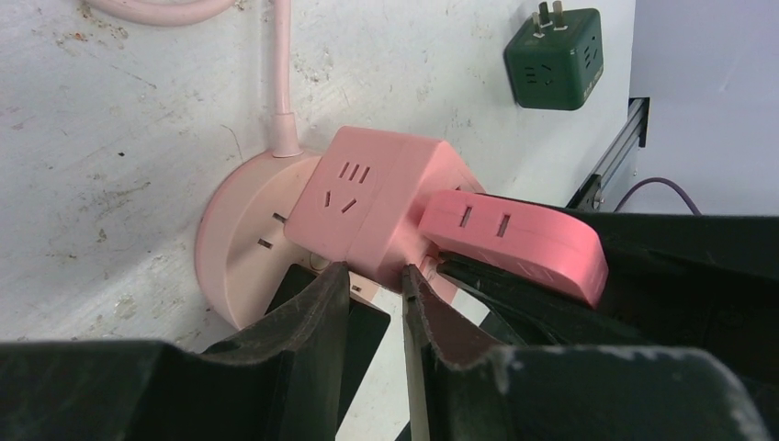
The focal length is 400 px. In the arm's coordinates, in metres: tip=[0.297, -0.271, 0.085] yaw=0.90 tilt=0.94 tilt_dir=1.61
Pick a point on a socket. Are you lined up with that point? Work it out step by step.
Socket: pixel (514, 234)
Where the gripper would land, going straight down: (373, 270)
Offset right in the image ≈ 0.013 m
Offset up in the image ≈ 0.023 m
Image right, in the arm's axes = (cos(yaw), sin(yaw)) = (cos(0.90), sin(0.90)) = (0.622, 0.783)
Image up, in the arm's axes = (-sin(yaw), cos(yaw)) = (-0.783, 0.622)
Move = offset right × image right + offset up × image up = 0.013 × (0.622, 0.783) + 0.023 × (-0.783, 0.622) = (-0.010, 0.024) m
Goal = tip + move = (0.297, -0.271) + (-0.010, 0.024) = (0.287, -0.247) m
Length of the move = √((-0.010)² + 0.024²) = 0.026 m
Lined up (within 0.02 m)? 0.026 ≥ 0.02, so no
